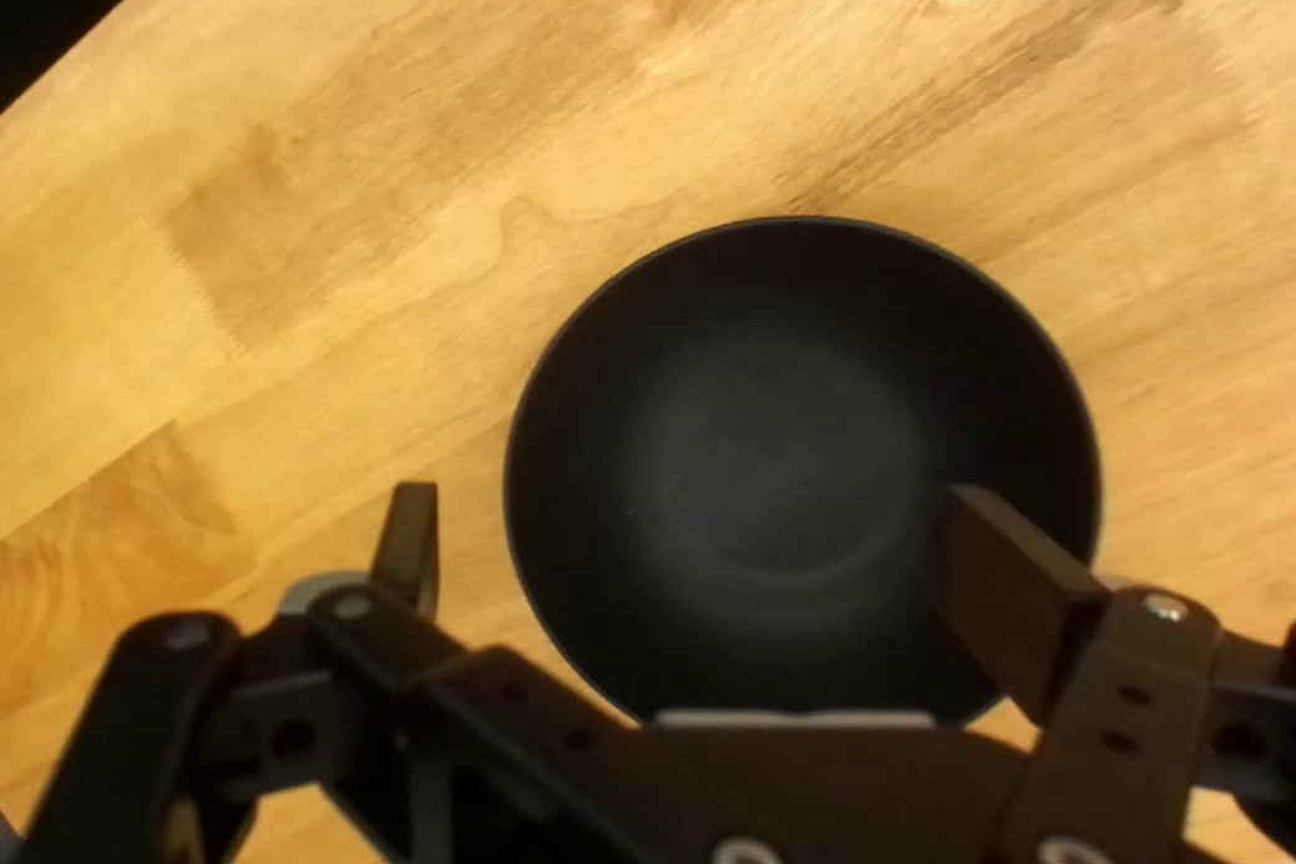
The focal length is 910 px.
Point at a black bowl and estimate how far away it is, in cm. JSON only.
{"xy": [799, 373], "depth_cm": 34.0}
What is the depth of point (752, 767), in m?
0.09
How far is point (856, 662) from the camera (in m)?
0.33
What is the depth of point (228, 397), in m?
0.40
